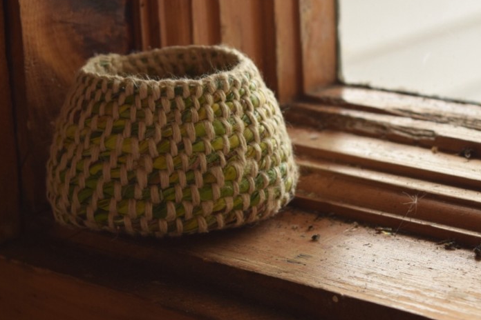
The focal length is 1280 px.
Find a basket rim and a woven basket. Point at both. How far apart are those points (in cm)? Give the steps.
Basket rim: at (139, 78), depth ~ 53.1 cm
Woven basket: at (170, 143), depth ~ 50.8 cm
Offset in the image plane ~ 3.0 cm
Depth offset = 53.1 - 50.8 = 2.3 cm
Straight-line distance = sqrt(offset in the image plane**2 + depth offset**2) = sqrt(3.0**2 + 2.3**2) = 3.8 cm
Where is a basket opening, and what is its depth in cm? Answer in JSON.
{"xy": [172, 63], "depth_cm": 57.6}
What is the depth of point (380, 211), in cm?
54.8
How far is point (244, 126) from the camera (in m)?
0.521
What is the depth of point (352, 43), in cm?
65.6
